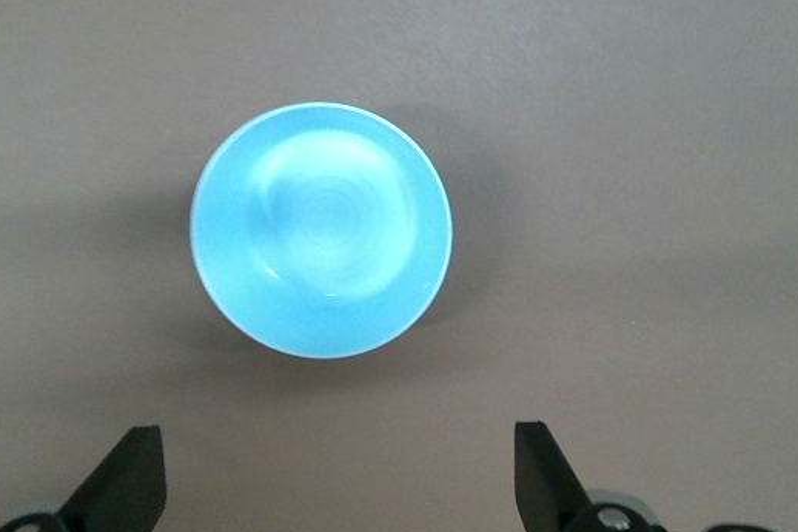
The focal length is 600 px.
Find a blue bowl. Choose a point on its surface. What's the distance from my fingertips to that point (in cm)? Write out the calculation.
Where the fingertips would meet: pixel (340, 438), depth ~ 16.4 cm
Blue bowl: pixel (322, 215), depth ~ 32.2 cm
Forward = object depth - fingertip depth = 32.2 - 16.4 = 15.8 cm
Right of the fingertips ~ -2.0 cm
Down from the fingertips ~ -6.3 cm
Straight-line distance = sqrt(forward**2 + right**2 + down**2) = sqrt(15.8**2 + (-2.0)**2 + (-6.3)**2) = 17.1 cm
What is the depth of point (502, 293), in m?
0.33
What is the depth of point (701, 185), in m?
0.32
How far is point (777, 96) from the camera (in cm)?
30.9
